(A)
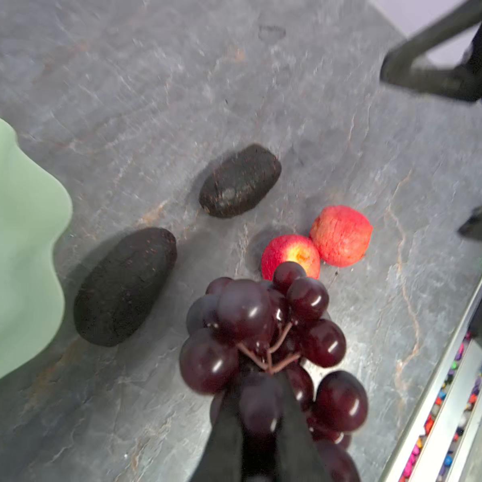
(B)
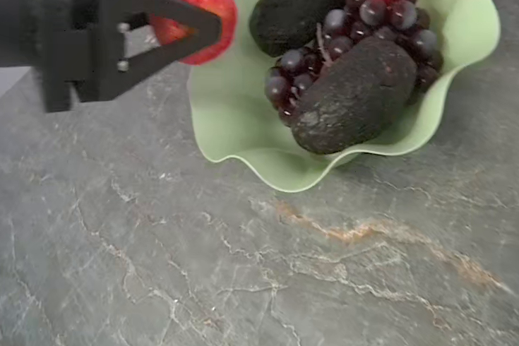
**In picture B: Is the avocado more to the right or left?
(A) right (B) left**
A

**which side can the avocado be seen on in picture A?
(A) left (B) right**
A

